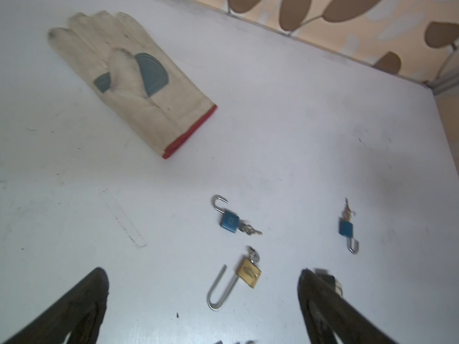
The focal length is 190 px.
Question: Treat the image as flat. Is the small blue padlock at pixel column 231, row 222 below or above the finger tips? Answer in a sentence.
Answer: The small blue padlock at pixel column 231, row 222 appears above the finger tips in the image.

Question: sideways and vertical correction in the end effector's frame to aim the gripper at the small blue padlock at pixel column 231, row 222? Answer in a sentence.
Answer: The in-plane displacement from the gripper axis to the small blue padlock at pixel column 231, row 222 amounts to 4.5 cm to the right and 10.6 cm down.

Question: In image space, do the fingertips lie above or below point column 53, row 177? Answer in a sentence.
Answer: In the photo, the fingertips are below point column 53, row 177.

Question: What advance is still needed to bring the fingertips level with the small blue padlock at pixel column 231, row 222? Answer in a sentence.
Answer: Ignoring sideways offset, the small blue padlock at pixel column 231, row 222 is ahead of the fingertips along the gripper's pointing direction by 16.4 cm.

